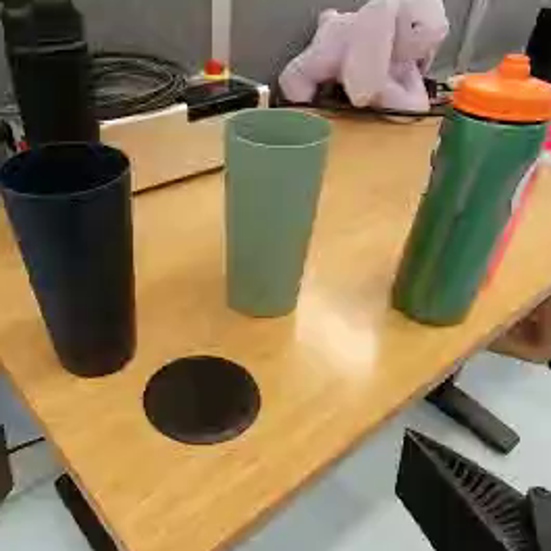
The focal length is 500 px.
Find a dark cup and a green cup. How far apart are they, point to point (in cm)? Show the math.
Dark cup: at (59, 198), depth ≈ 29.4 cm
Green cup: at (258, 225), depth ≈ 40.2 cm
Offset across the image ≈ 13.0 cm
Depth offset = 40.2 − 29.4 = 10.8 cm
Straight-line distance = √(offset across the image² + depth offset²) = √(13.0² + 10.8²) = 16.9 cm
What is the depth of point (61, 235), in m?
0.314
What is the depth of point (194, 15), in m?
0.794
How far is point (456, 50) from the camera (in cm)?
131.2
